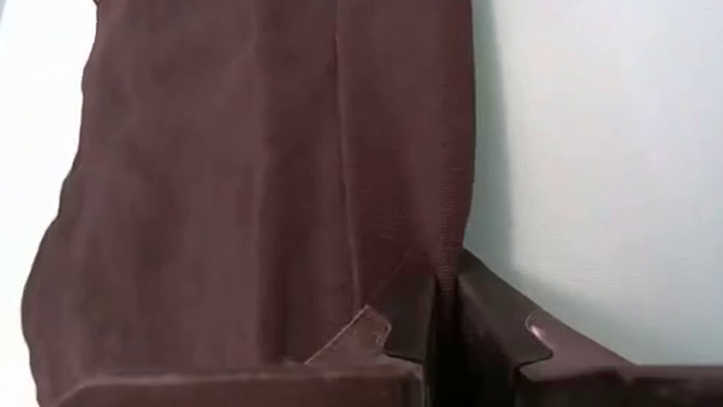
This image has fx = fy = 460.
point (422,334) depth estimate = 66 mm
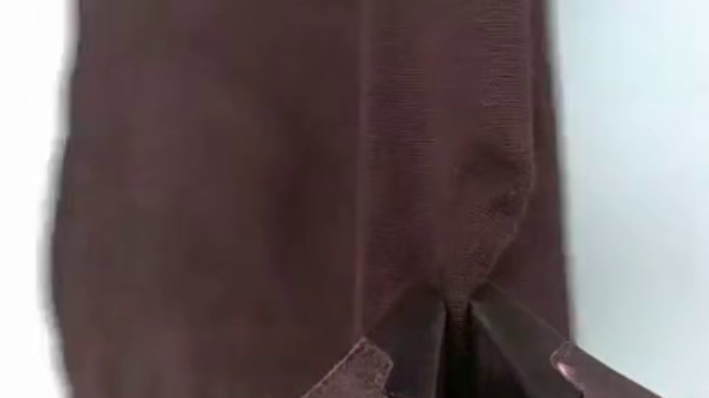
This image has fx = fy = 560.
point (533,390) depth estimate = 61 mm
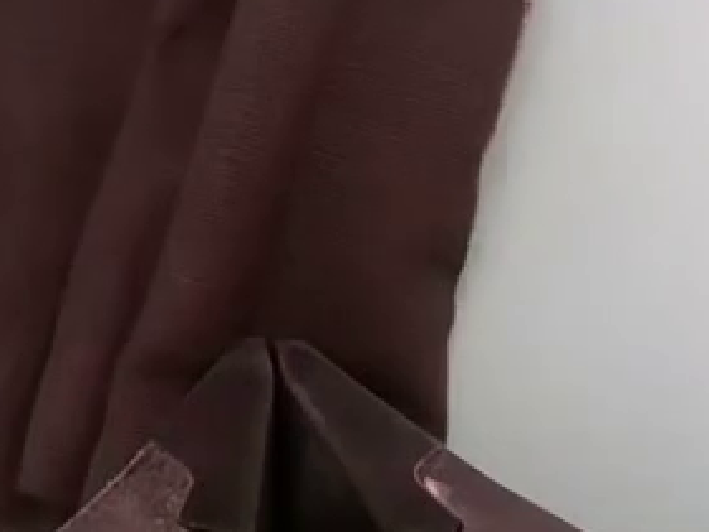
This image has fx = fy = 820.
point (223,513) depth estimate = 63 mm
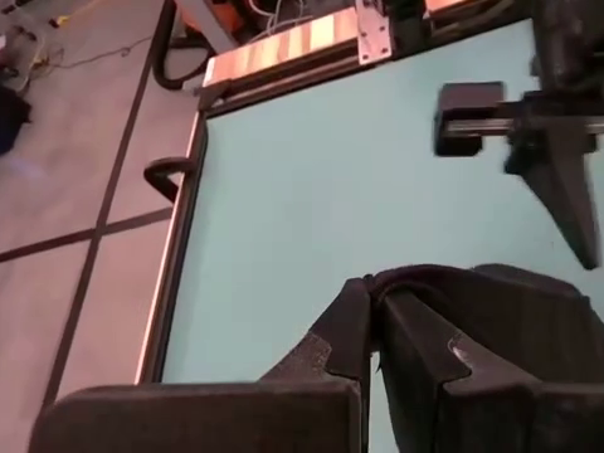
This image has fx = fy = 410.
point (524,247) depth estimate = 399 mm
